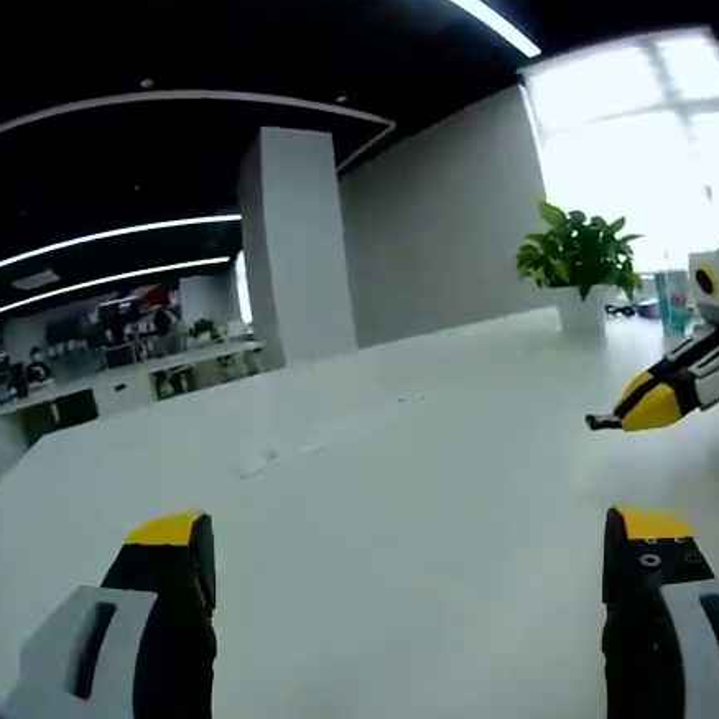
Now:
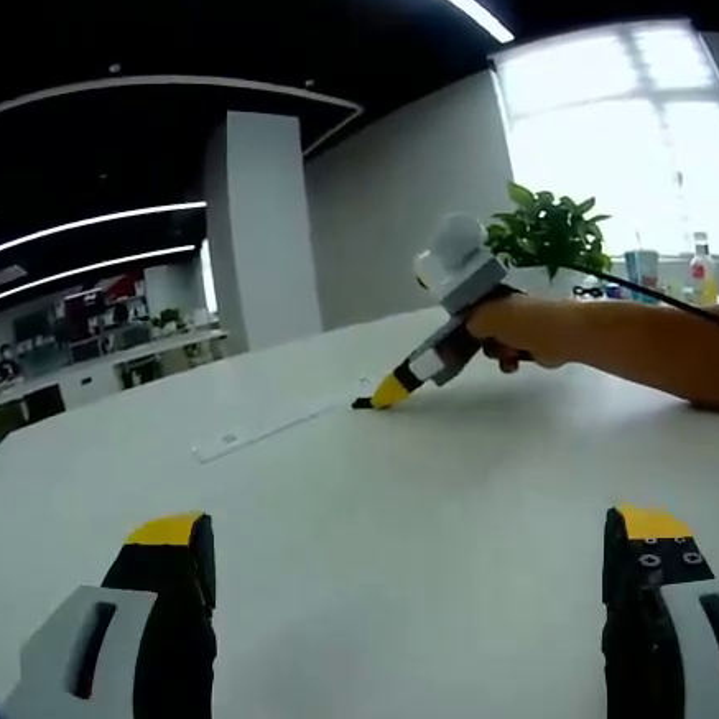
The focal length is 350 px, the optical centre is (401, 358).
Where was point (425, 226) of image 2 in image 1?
[459, 242]
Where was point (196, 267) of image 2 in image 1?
[231, 279]
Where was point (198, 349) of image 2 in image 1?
[232, 360]
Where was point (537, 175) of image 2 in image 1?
[569, 191]
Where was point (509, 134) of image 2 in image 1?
[540, 150]
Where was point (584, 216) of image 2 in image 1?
[616, 235]
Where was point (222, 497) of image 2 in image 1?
[265, 511]
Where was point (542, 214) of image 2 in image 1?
[574, 234]
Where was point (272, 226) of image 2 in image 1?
[307, 241]
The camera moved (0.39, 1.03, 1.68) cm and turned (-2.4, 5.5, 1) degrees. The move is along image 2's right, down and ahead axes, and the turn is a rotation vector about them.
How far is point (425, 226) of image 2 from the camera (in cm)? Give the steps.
In image 1: (459, 242)
Lens distortion: too large to triangulate
Estimated depth ≈ 272.0 cm
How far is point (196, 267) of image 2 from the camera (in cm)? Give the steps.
In image 1: (231, 279)
Lens distortion: too large to triangulate
Estimated depth ≈ 501.4 cm
